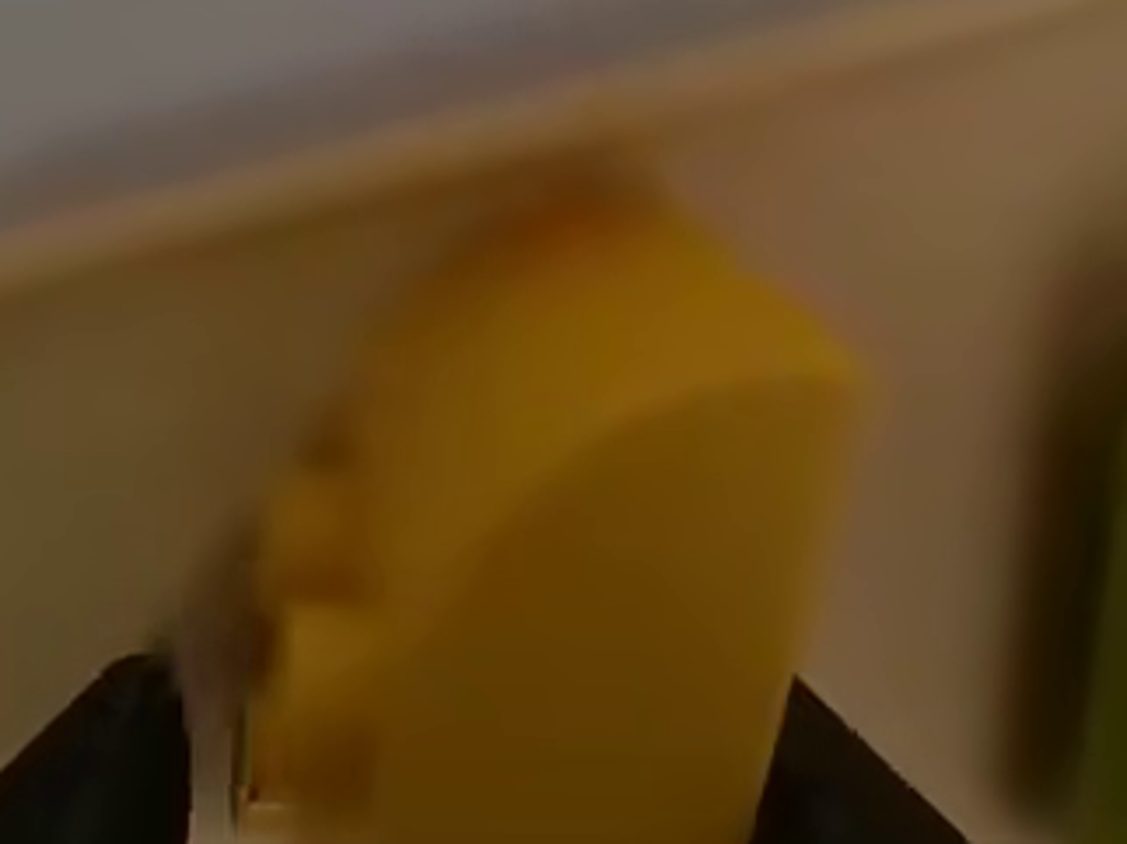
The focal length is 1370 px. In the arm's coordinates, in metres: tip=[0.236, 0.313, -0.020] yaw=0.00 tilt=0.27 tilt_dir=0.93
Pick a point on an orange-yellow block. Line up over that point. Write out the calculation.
Orange-yellow block: pixel (586, 677)
Where the gripper would land: (443, 733)
Error right in the image ~ 0.004 m
Error up in the image ~ 0.018 m
Image right, in the arm's axes = (cos(yaw), sin(yaw)) = (cos(0.00), sin(0.00)) = (1.000, 0.000)
Image up, in the arm's axes = (-sin(yaw), cos(yaw)) = (0.000, 1.000)
Move = error right * image right + error up * image up = 0.004 * (1.000, 0.000) + 0.018 * (0.000, 1.000) = (0.004, 0.018) m
Target = tip + move = (0.236, 0.313) + (0.004, 0.018) = (0.240, 0.331) m
Length of the move = sqrt(0.004**2 + 0.018**2) = 0.018 m
Already lined up (within 0.02 m)? 0.018 < 0.02, so yes
